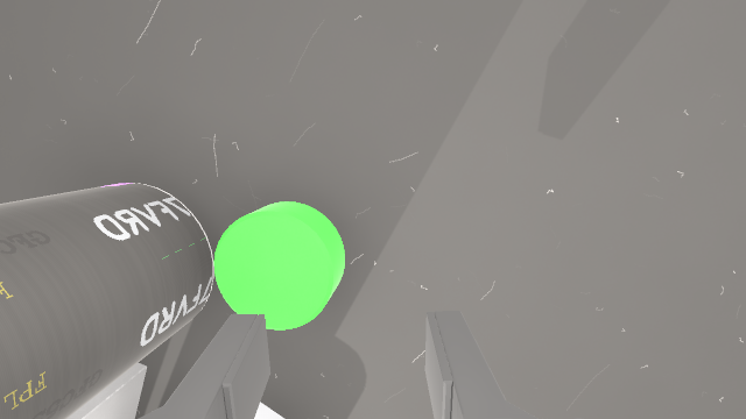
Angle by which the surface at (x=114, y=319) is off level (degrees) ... 90
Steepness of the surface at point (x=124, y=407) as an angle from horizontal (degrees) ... 90
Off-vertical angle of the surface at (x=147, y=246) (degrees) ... 0
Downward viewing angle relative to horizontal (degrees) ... 76
